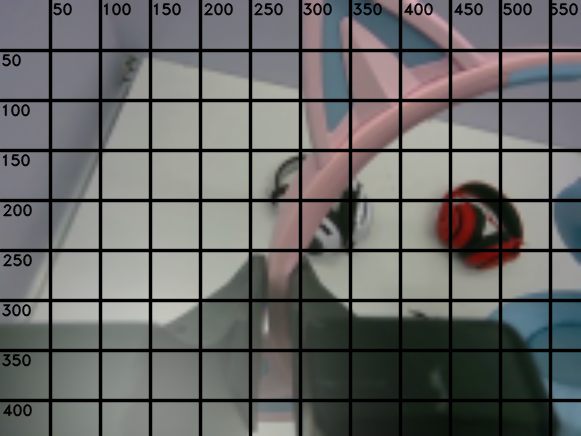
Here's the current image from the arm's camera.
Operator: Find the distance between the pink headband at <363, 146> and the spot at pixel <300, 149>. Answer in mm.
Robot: 620 millimeters
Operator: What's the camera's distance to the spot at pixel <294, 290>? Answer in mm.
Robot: 103 millimeters
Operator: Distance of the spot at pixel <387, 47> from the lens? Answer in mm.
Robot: 105 millimeters
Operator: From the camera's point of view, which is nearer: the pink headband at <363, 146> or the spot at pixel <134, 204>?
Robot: the pink headband at <363, 146>
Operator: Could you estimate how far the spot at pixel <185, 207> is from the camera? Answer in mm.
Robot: 627 millimeters
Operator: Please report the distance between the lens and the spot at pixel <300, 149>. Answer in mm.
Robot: 718 millimeters
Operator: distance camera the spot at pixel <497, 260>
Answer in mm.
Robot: 611 millimeters
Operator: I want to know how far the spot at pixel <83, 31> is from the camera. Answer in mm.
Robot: 589 millimeters
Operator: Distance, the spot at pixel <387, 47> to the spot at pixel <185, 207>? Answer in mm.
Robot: 566 millimeters
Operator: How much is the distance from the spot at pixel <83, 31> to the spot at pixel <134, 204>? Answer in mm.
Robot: 302 millimeters
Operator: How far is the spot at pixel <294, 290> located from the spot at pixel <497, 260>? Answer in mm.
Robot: 622 millimeters
